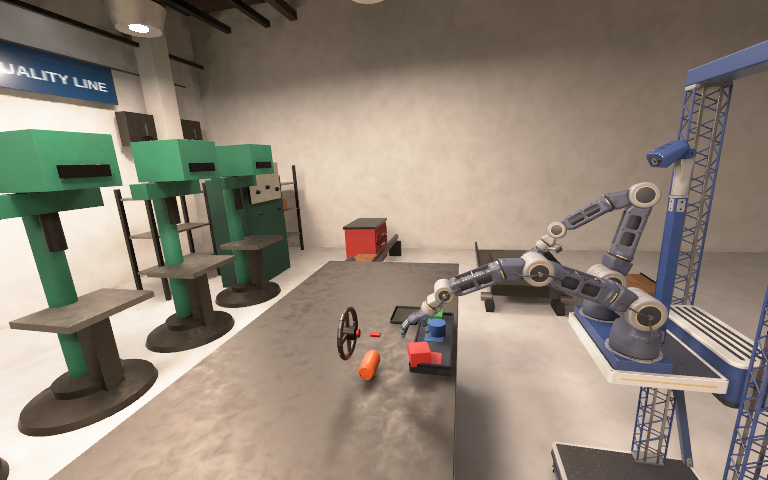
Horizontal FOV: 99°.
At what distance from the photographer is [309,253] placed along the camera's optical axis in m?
6.46

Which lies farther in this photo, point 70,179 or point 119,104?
point 119,104

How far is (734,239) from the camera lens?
5.23m

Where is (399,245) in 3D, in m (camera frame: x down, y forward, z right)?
(0.099, 5.919, 0.279)

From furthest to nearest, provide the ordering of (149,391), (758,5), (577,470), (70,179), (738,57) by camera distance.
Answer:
(758,5), (149,391), (70,179), (577,470), (738,57)

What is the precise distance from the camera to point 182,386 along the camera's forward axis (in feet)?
4.21

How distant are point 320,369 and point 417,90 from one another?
5.49 metres

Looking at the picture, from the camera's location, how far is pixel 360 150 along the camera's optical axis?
6.23 metres

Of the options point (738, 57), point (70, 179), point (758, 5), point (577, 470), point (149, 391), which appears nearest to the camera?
point (738, 57)

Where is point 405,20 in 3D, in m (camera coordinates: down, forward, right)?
(-3.699, 5.544, 0.362)

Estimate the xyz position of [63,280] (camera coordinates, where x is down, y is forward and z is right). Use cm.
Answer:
(29.2, 237.0, -230.8)

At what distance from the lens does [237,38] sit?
6.25 meters

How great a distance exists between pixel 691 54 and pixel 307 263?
6.71 meters

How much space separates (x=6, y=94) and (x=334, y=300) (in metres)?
4.96

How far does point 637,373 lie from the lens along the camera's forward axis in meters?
1.07

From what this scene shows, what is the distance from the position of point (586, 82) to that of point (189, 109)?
7.11m

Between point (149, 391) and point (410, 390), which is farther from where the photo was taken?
point (149, 391)

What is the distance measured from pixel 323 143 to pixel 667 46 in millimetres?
5647

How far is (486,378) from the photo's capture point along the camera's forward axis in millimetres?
2558

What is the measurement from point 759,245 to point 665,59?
3275mm

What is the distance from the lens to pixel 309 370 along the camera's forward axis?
134.5 cm

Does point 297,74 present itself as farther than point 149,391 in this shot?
Yes

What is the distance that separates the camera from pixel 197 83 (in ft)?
21.76
